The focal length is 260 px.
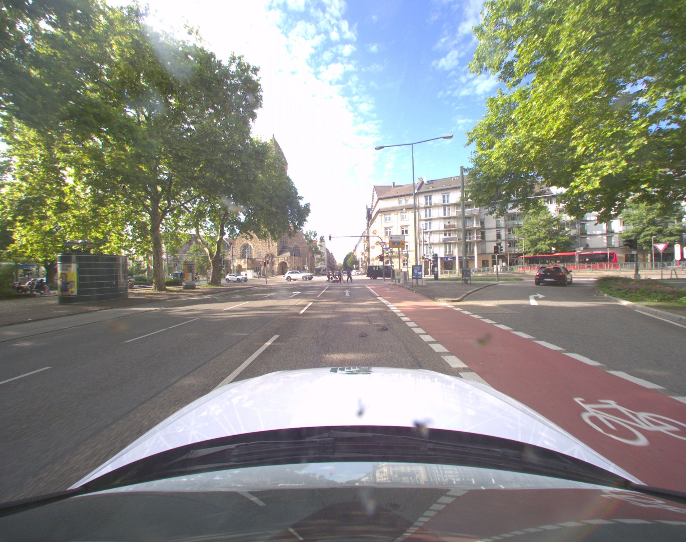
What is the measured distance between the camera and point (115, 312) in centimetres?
1189

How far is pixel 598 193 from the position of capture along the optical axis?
19542 mm

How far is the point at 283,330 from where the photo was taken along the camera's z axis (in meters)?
6.60

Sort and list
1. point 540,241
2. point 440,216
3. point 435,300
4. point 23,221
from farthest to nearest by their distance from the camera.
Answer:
point 440,216 > point 540,241 > point 23,221 > point 435,300

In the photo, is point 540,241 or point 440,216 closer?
point 540,241

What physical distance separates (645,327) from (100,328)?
49.6ft

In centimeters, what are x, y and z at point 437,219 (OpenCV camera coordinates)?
(1991, -1106, 5728)

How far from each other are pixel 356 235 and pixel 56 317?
25480mm

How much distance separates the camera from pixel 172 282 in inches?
1180

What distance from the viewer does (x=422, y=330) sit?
6203 mm

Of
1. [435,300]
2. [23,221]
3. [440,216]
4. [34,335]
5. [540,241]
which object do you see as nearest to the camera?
[34,335]

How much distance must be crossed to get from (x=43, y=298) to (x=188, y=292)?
8.79 meters

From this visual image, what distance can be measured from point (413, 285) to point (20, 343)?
17.7 metres

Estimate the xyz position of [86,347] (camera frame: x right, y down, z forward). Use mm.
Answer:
(-5780, 1707, 5671)

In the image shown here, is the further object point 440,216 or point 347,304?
point 440,216

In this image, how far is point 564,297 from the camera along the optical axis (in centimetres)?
1202

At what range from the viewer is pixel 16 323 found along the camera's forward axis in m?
9.72

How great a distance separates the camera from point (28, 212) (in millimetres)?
15492

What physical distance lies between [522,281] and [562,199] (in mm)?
6884

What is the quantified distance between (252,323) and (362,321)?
3.20 metres

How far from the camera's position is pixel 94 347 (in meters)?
5.61

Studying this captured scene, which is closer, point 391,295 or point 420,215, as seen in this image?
point 391,295

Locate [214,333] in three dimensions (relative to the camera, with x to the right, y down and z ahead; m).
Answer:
(-3.33, 1.58, 6.40)
